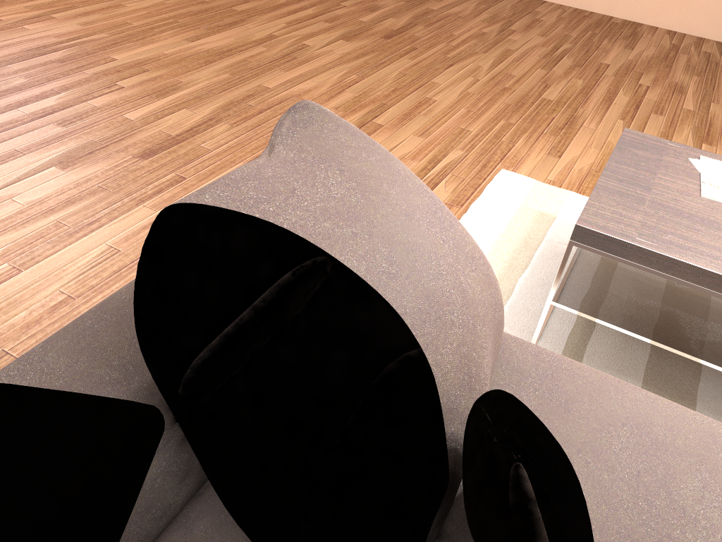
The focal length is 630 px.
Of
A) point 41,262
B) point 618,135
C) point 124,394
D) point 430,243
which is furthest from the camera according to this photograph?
point 618,135

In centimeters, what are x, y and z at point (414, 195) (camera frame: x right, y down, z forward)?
(9, -13, 111)

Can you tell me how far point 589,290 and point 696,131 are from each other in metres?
2.59

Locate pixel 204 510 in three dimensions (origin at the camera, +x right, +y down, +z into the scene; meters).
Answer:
(-0.24, 0.37, 0.97)

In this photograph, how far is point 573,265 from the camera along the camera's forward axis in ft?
6.99

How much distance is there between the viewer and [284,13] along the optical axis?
5047 millimetres

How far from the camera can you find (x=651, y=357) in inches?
86.6

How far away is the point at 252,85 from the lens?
149 inches

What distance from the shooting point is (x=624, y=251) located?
69.0 inches

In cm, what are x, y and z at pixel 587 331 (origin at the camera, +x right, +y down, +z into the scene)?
(82, 22, 227)

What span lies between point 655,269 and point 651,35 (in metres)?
4.97

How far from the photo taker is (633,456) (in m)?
1.12

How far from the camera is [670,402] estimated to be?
1274mm

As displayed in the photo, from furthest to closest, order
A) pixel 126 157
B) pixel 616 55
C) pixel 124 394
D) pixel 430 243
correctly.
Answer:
pixel 616 55 → pixel 126 157 → pixel 430 243 → pixel 124 394

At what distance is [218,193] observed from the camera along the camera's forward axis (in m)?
0.90

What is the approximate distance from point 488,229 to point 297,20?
3032 mm

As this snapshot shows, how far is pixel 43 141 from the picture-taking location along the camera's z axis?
296 cm

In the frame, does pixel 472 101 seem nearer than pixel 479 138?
No

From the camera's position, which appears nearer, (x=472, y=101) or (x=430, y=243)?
(x=430, y=243)

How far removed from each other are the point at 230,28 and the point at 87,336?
414 centimetres

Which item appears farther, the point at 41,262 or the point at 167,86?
the point at 167,86

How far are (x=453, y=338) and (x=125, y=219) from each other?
1.95m

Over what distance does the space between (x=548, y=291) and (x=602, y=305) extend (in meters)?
0.48
